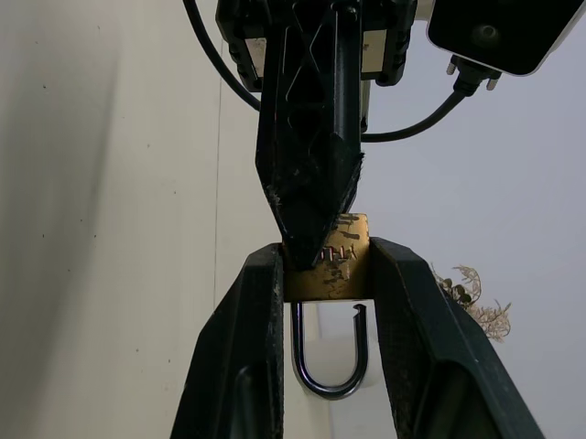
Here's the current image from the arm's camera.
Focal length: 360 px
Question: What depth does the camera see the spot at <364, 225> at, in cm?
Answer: 10.0

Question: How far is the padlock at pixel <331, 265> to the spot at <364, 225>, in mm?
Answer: 15

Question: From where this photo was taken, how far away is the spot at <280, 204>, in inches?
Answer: 3.5

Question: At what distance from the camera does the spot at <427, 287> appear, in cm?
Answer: 7.0

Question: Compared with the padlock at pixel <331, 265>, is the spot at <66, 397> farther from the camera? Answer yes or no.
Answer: yes

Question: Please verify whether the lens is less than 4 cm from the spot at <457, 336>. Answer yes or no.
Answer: no

